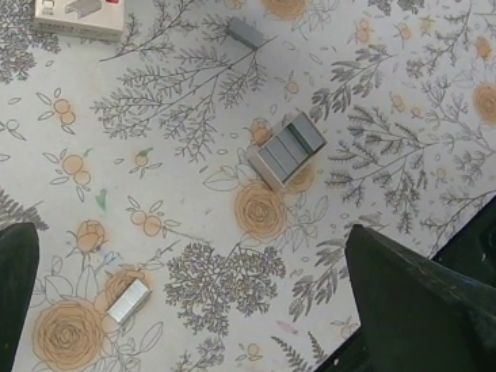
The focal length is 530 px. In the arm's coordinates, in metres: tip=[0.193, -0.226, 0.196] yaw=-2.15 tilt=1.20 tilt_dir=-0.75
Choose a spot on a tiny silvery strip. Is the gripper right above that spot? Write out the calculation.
Tiny silvery strip: pixel (137, 292)
Going straight down, the gripper lands at: (73, 285)
Gap right in the image ≈ 0.038 m
Gap up in the image ≈ -0.003 m
Image right, in the arm's axes = (cos(yaw), sin(yaw)) = (cos(-2.15), sin(-2.15)) = (-0.547, -0.837)
Image up, in the arm's axes = (-sin(yaw), cos(yaw)) = (0.837, -0.547)
Move = gap right × image right + gap up × image up = 0.038 × (-0.547, -0.837) + (-0.003) × (0.837, -0.547) = (-0.023, -0.030) m
Target = tip + move = (0.193, -0.226) + (-0.023, -0.030) = (0.170, -0.256) m
Length of the move = √((-0.023)² + (-0.030)²) = 0.038 m
Lined up (within 0.02 m)? 0.038 ≥ 0.02, so no
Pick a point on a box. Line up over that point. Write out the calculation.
Box: pixel (75, 7)
Going straight down, the gripper lands at: (73, 285)
Gap right in the image ≈ -0.015 m
Gap up in the image ≈ 0.165 m
Image right, in the arm's axes = (cos(yaw), sin(yaw)) = (cos(-2.15), sin(-2.15)) = (-0.547, -0.837)
Image up, in the arm's axes = (-sin(yaw), cos(yaw)) = (0.837, -0.547)
Move = gap right × image right + gap up × image up = -0.015 × (-0.547, -0.837) + 0.165 × (0.837, -0.547) = (0.146, -0.078) m
Target = tip + move = (0.193, -0.226) + (0.146, -0.078) = (0.339, -0.304) m
Length of the move = √(0.146² + (-0.078)²) = 0.166 m
Already lined up (within 0.02 m)? 0.166 ≥ 0.02, so no
